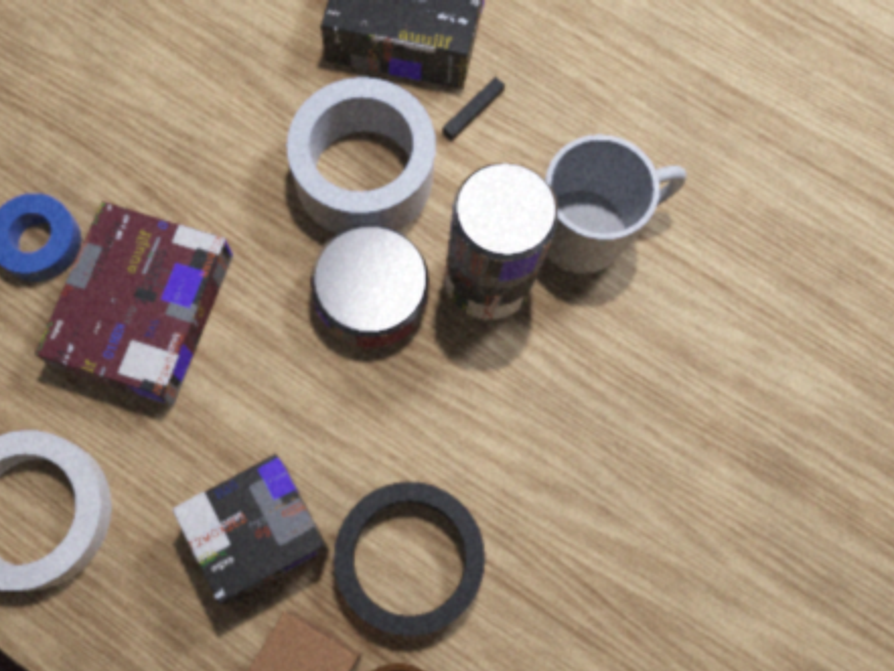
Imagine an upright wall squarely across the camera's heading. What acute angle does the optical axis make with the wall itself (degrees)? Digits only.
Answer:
18
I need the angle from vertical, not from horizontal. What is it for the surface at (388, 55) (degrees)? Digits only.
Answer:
0
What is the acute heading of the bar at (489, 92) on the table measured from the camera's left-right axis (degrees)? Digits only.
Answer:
47
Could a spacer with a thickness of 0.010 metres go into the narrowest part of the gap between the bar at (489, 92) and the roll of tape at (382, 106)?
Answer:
yes
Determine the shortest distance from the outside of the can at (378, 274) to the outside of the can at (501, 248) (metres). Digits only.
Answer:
0.013
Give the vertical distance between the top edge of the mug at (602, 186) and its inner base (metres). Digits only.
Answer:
0.070
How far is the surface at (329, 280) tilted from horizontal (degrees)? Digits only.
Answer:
0
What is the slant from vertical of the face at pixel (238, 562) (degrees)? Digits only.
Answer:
90
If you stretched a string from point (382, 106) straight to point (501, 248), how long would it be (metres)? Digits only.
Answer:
0.185
